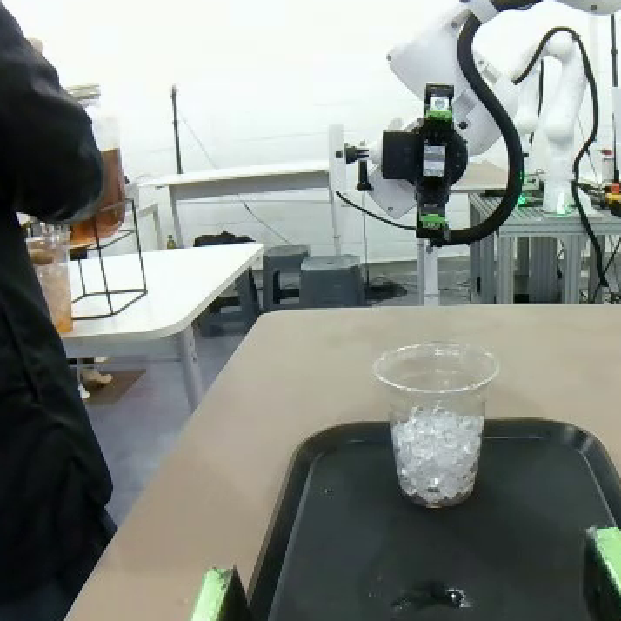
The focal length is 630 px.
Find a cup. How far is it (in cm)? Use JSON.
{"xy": [421, 395], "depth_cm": 41.9}
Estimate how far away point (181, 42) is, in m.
3.603
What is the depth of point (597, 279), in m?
2.438
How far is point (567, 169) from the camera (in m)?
2.363
